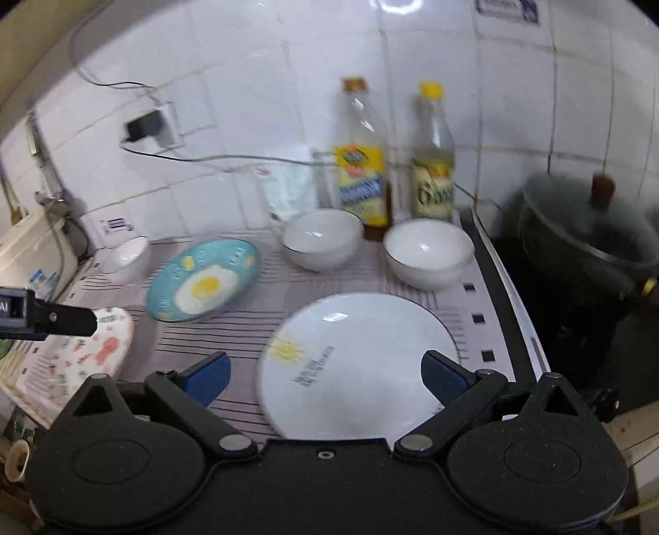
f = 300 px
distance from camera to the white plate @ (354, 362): 323 mm
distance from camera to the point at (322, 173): 506 mm
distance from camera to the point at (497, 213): 503 mm
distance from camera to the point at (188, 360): 356 mm
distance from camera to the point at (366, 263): 451 mm
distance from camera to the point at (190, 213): 594 mm
